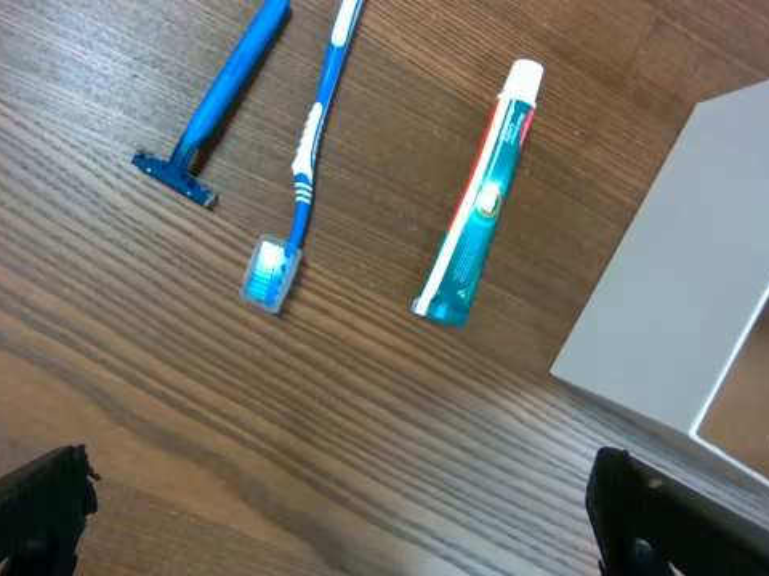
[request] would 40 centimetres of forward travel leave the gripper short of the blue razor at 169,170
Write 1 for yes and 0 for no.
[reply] 0
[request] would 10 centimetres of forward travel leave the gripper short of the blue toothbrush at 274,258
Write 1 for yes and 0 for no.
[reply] 1
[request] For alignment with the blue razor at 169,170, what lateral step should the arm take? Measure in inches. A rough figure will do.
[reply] 3 to the left
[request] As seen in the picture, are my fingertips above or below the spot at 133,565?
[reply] above
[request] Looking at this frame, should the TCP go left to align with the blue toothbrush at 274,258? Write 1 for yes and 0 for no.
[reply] 1
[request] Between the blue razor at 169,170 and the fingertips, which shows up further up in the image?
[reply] the blue razor at 169,170
